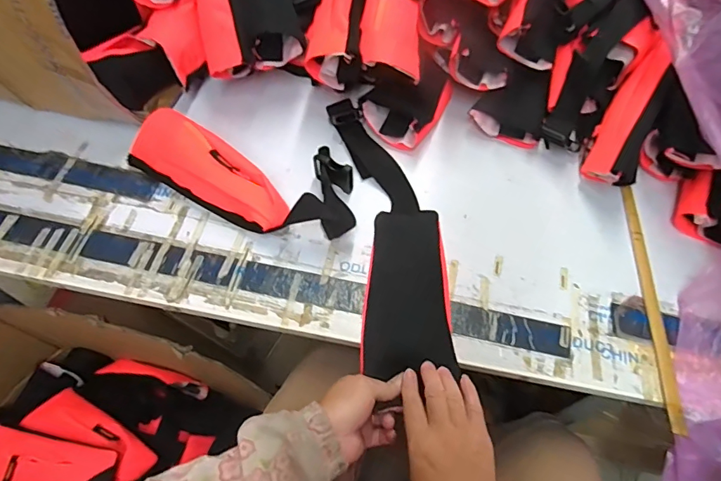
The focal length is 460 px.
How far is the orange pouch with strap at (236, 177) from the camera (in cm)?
59.7
